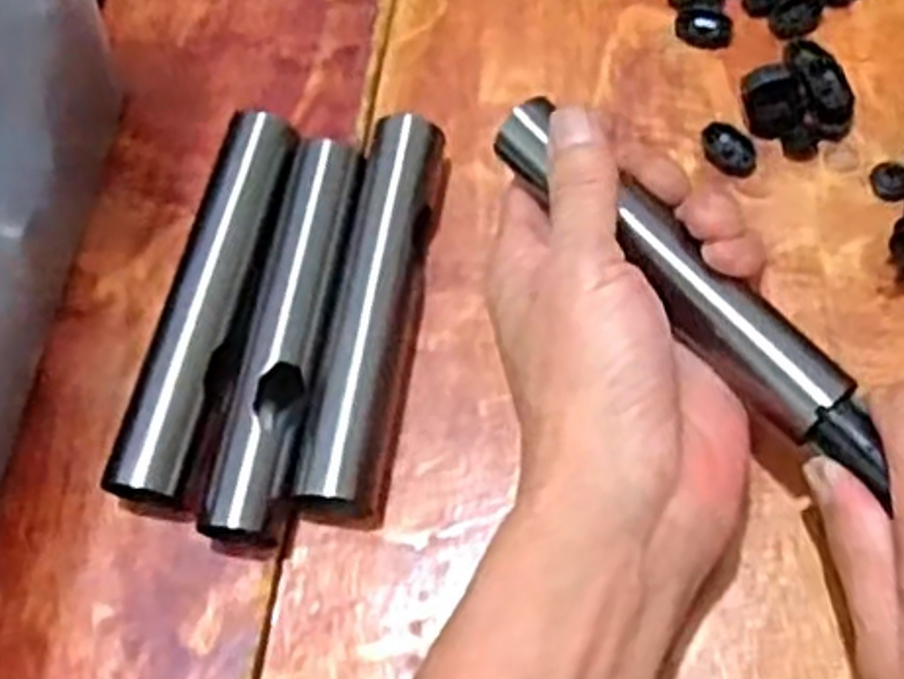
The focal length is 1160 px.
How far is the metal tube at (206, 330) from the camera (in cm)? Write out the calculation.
Opposite edges: (273, 113), (132, 501)
Actual span: about 14.2 cm
Span in pixels = sqrt((273 - 132)^2 + (501 - 113)^2) = 413 px
Distance from the camera = focal length * actual span / span in pixels = 1160 * 14.2 / 413 = 39.9 cm
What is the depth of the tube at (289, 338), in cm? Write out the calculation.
Opposite edges: (334, 138), (233, 538)
Actual span: about 14.1 cm
Span in pixels = sqrt((334 - 233)^2 + (538 - 138)^2) = 413 px
Distance from the camera = focal length * actual span / span in pixels = 1160 * 14.1 / 413 = 39.6 cm
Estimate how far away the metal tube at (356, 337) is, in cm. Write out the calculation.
Opposite edges: (420, 115), (326, 507)
Actual span: about 13.8 cm
Span in pixels = sqrt((420 - 326)^2 + (507 - 115)^2) = 403 px
Distance from the camera = focal length * actual span / span in pixels = 1160 * 13.8 / 403 = 39.7 cm
